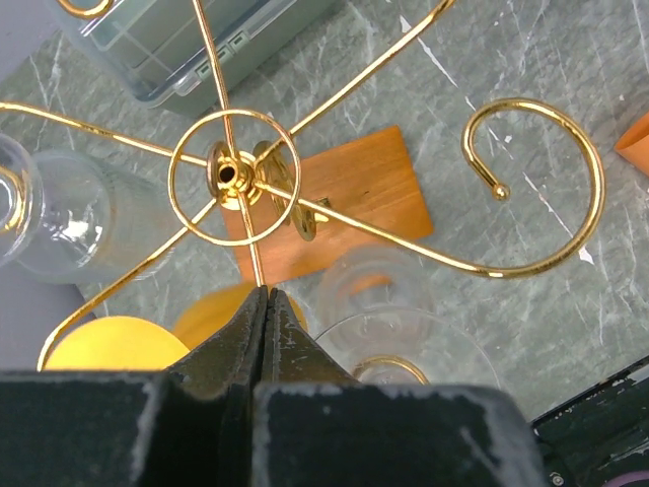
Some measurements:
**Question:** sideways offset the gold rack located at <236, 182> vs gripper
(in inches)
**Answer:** Best guess: 0.6in left.

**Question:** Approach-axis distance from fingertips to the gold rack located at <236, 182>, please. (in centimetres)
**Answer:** That'd be 4.9cm.

